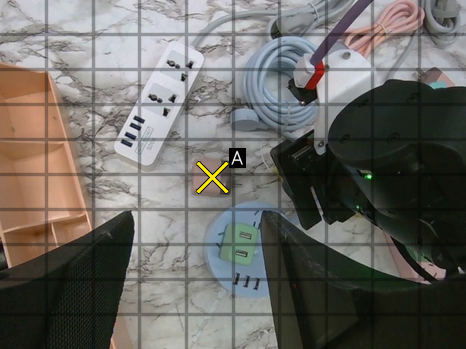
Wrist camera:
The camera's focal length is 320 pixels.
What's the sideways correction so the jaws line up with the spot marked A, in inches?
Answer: Right by 0.3 inches
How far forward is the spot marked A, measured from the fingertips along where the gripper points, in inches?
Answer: 6.1 inches
